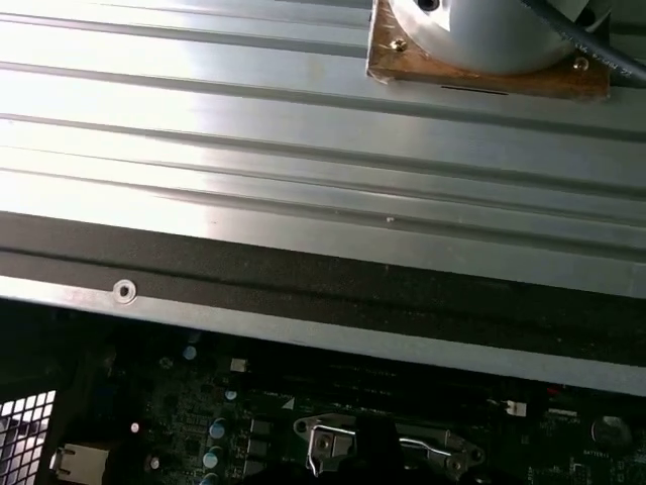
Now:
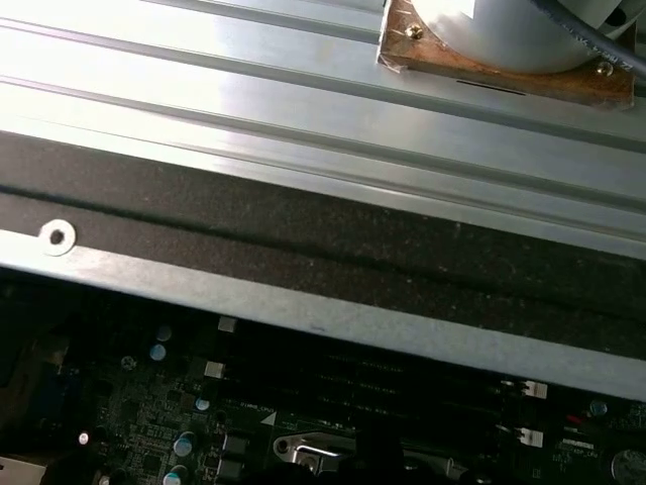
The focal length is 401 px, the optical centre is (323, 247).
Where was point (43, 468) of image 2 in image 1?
[106, 452]
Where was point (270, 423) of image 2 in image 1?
[289, 408]
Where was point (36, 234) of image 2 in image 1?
[110, 290]
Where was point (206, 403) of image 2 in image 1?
[234, 393]
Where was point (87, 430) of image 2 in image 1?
[137, 421]
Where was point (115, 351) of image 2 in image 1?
[154, 353]
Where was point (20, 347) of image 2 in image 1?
[78, 355]
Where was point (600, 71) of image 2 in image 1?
[576, 66]
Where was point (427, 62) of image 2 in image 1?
[412, 72]
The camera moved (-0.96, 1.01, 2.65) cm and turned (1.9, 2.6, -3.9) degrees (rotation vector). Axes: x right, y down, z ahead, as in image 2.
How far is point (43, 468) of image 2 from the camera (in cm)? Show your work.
Match in image 1: (106, 452)
Lens distortion: small
With the camera's turn undone = (106, 452) rotated by (-1.9, -2.6, 3.9) degrees = (63, 458)
Shift in x = 63 − 43 = 20 px
Pixels from centre = 63 − 323 = -260 px
Depth = (focal length × move right − pixels from centre × move ahead) / shift = (401 × (-0.96) − (-260) × 2.65) / 20 = (-384.96 − (-689)) / 20 = 304.04 / 20 = 15.2 cm
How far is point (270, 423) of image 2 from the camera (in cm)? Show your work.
Match in image 1: (289, 408)
Lens distortion: small
With the camera's turn undone = (289, 408) rotated by (-1.9, -2.6, 3.9) degrees = (258, 421)
Shift in x = 258 − 270 = -12 px
Pixels from centre = 258 − 323 = -65 px
Depth = (focal length × move right − pixels from centre × move ahead) / shift = (401 × (-0.96) − (-65) × 2.65) / (-12) = (-384.96 − (-172.25)) / (-12) = -212.71 / (-12) = 17.7 cm
